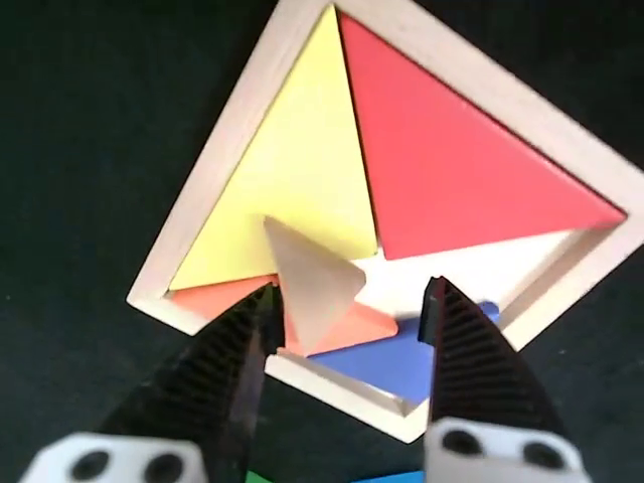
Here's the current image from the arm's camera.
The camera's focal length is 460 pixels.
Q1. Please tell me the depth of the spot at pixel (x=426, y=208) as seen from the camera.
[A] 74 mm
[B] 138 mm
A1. B

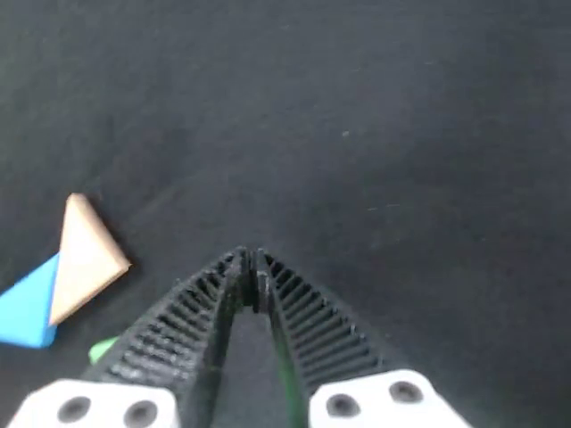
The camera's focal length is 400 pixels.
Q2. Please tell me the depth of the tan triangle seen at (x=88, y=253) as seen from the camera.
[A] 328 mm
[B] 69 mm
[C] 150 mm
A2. C

